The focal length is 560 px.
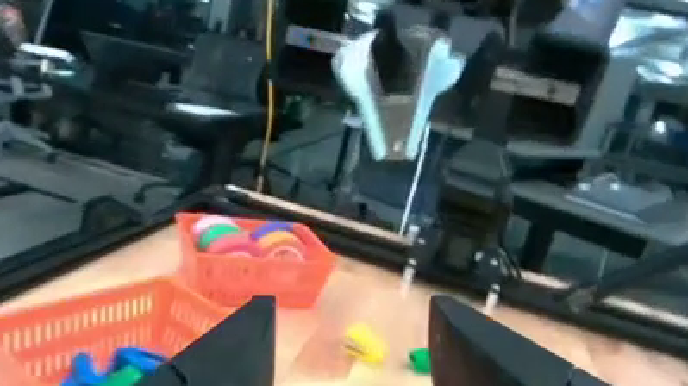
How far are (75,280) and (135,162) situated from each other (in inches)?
129.65

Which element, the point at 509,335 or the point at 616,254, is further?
the point at 616,254

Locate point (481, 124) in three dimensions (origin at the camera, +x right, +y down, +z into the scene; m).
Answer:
(0.078, -0.038, 0.329)

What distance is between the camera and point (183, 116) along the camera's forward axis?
6.770 feet

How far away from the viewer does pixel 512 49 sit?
32.7cm

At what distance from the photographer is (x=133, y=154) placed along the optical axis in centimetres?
358.9

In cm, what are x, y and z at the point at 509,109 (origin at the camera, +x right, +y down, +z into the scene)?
(9.5, -4.8, 33.3)

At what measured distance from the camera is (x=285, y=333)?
0.52 metres

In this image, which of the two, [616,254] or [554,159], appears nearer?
[616,254]

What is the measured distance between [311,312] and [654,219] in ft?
2.97

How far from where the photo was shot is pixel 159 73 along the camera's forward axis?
237.3cm

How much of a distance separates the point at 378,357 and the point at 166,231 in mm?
331

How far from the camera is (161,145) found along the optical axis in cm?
355.5

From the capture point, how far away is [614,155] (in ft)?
11.68

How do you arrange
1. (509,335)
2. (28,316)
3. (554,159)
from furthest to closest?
(554,159), (28,316), (509,335)

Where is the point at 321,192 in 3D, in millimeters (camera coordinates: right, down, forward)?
(-156, -3, 3723)

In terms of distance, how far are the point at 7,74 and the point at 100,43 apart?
38.4 cm

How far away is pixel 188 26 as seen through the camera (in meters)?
3.66

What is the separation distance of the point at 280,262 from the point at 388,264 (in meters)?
0.25

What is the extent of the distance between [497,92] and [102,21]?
155.67 inches

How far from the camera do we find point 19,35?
2.45m

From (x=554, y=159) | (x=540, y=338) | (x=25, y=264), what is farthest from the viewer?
(x=554, y=159)

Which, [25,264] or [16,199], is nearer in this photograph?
[25,264]
